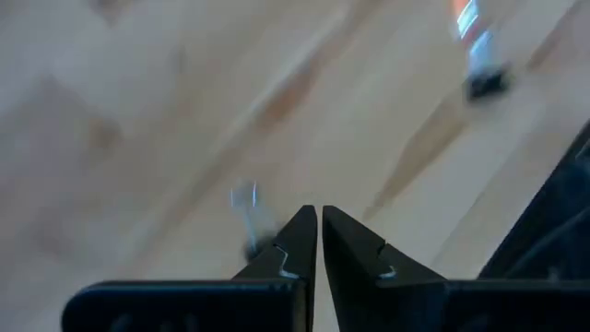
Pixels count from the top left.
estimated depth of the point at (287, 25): 182 millimeters
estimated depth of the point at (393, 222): 225 millimeters
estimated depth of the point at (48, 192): 154 millimeters
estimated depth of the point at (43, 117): 149 millimeters
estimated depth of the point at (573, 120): 273 millimeters
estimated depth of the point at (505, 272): 269 millimeters
